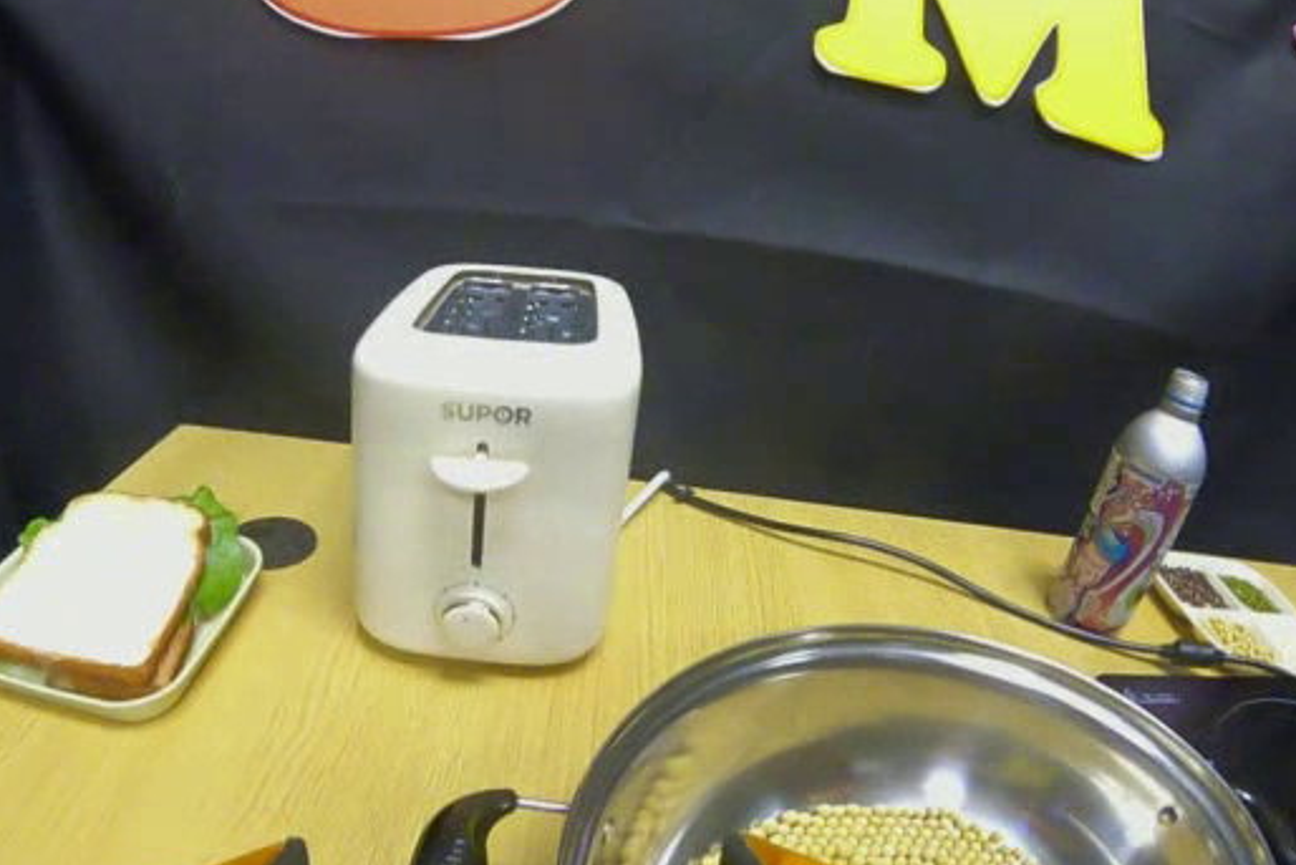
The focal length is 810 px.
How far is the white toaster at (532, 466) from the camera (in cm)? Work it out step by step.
Physical size ~ 10.7 cm
Edge pixels: (354, 453), (628, 474)
Size in the image = sqrt((628 - 354)**2 + (474 - 453)**2) = 275 px
Depth = focal length * physical size / size in the image = 810 * 10.7 / 275 = 31.5 cm
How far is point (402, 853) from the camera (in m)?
0.27
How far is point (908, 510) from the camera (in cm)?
65.6
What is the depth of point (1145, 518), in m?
0.37
